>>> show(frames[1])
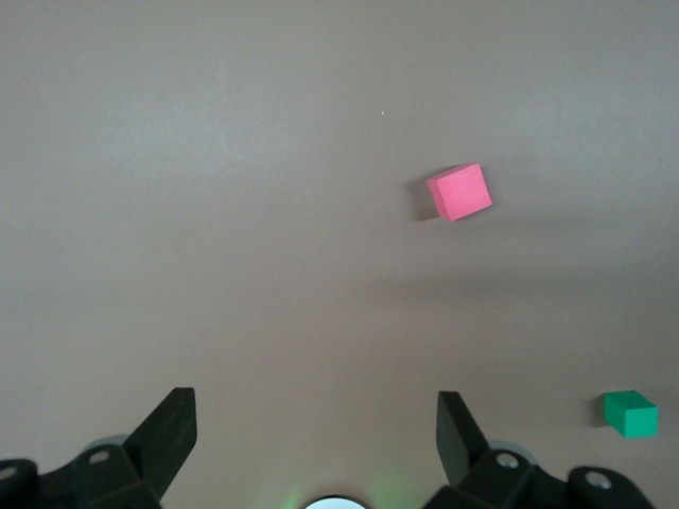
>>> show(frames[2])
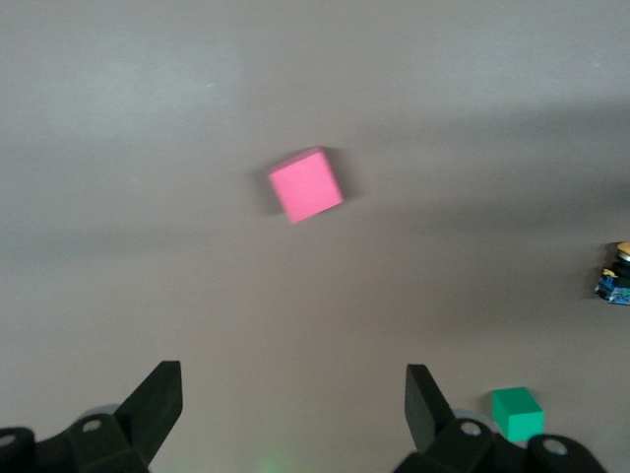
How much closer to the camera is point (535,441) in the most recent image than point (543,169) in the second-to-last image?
495 millimeters
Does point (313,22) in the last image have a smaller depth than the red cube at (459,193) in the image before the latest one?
yes
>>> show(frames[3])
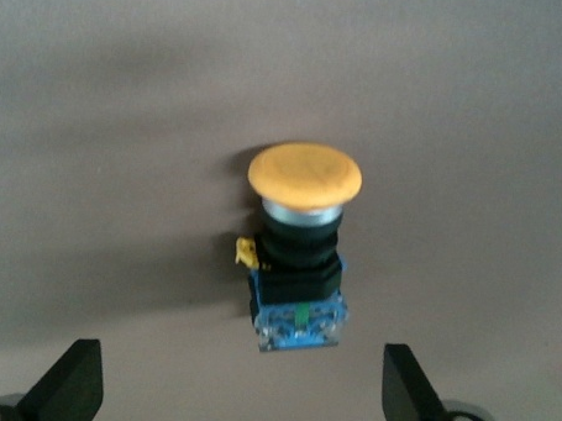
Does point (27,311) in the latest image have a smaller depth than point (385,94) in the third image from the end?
yes
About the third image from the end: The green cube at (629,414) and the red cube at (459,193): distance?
442 millimeters
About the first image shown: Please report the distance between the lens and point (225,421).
684 millimeters
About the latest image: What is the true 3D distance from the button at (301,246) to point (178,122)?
60 millimeters
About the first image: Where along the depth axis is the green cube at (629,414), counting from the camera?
627 millimeters
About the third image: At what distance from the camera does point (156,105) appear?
160 millimeters
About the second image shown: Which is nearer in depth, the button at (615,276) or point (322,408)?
the button at (615,276)
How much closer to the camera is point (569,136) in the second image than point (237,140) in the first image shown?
137 millimeters
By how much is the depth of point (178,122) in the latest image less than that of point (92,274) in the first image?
464 millimeters
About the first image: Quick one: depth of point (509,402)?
677 millimeters
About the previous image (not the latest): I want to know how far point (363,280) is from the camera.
508 millimeters
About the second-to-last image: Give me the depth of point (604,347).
551 millimeters
